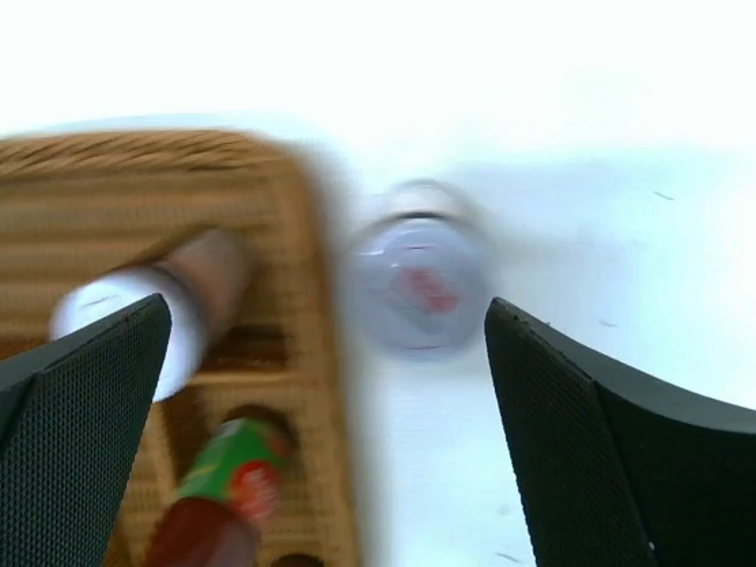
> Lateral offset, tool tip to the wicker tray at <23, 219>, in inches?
Left 7.8 in
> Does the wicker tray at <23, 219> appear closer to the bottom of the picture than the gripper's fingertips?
No
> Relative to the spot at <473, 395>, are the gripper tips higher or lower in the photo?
Higher
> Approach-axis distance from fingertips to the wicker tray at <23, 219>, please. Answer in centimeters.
14.1 cm
